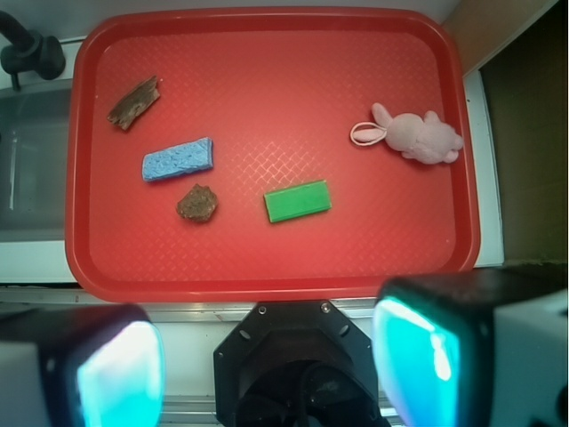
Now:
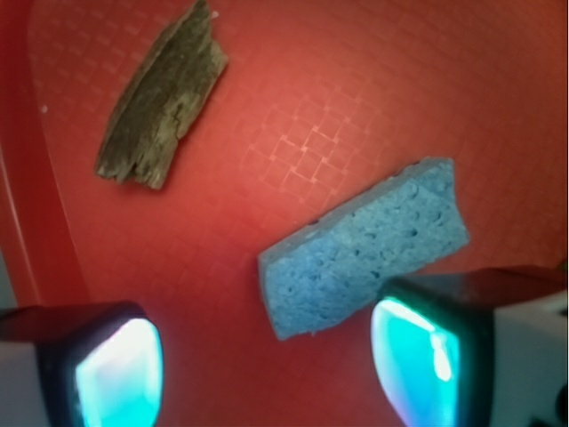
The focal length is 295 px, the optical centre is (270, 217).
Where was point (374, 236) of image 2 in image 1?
[178, 153]
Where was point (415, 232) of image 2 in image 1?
[191, 155]
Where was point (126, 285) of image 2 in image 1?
[104, 160]
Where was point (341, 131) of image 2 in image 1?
[191, 126]
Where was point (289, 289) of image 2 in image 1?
[149, 163]
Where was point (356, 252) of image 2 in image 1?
[171, 157]
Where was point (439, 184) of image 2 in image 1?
[202, 144]
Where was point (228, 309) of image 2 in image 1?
[135, 176]
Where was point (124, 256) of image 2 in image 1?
[107, 150]
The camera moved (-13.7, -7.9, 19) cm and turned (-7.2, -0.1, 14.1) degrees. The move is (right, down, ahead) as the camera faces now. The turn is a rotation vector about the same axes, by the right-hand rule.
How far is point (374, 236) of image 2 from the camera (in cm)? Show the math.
Match in image 1: (178, 153)
Lens distortion: small
Corrected for the turn = (178, 153) rotated by (7.2, 0.1, -14.1) degrees = (158, 139)
Disparity in x = 158 - 374 = -216 px
Pixels from centre = 158 - 270 = -112 px
Depth = (focal length × move right - pixels from centre × move ahead) / disparity = (295 × (-13.7) - (-112) × 19) / (-216) = (-4041.5 - (-2128)) / (-216) = -1913.5 / (-216) = 8.9 cm
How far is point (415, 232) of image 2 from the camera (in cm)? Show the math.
Match in image 1: (191, 155)
Lens distortion: small
Corrected for the turn = (191, 155) rotated by (7.2, 0.1, -14.1) degrees = (171, 138)
Disparity in x = 171 - 415 = -244 px
Pixels from centre = 171 - 270 = -99 px
Depth = (focal length × move right - pixels from centre × move ahead) / disparity = (295 × (-13.7) - (-99) × 19) / (-244) = (-4041.5 - (-1881)) / (-244) = -2160.5 / (-244) = 8.9 cm
